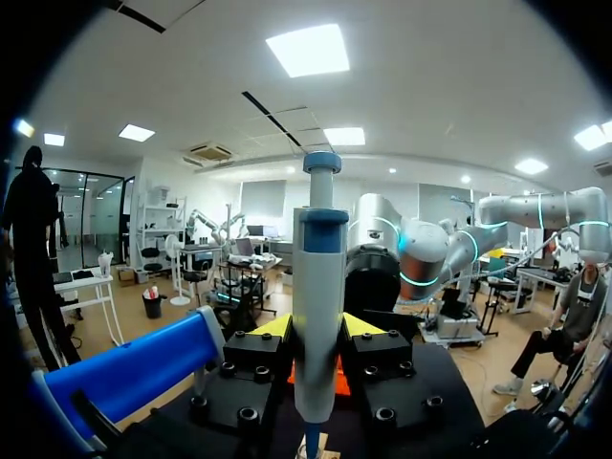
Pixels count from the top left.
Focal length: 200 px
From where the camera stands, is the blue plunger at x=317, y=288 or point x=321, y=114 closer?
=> blue plunger at x=317, y=288
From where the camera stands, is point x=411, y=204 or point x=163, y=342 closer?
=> point x=163, y=342
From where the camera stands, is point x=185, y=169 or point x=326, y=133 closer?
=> point x=326, y=133
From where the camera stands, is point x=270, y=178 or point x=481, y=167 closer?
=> point x=481, y=167
